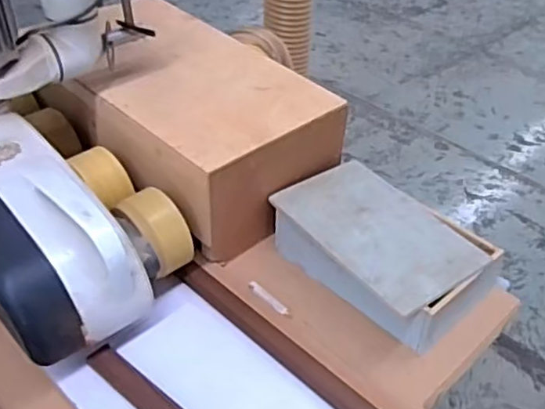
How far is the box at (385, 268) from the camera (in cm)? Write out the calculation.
Opposite edges: (280, 190), (460, 320)
True span ≈ 31.8 cm
Apparent span = √((460 - 280)² + (320 - 190)²) = 222 px
Focal length ≈ 610 px
Distance = focal length · true span / apparent span = 610 · 31.8 / 222 = 87.4 cm
